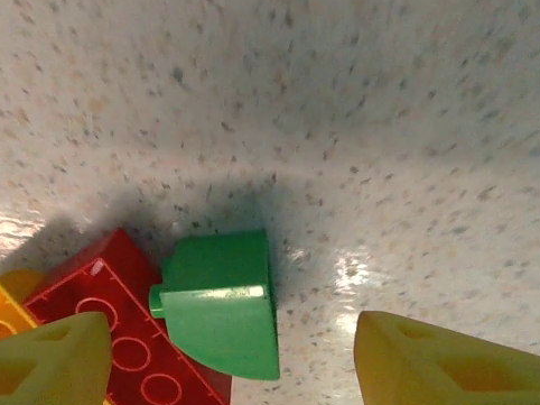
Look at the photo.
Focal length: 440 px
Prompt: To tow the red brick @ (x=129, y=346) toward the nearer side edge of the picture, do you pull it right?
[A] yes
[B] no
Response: B

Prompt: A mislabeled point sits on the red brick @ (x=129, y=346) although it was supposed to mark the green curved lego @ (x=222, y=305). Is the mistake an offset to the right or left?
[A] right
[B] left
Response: B

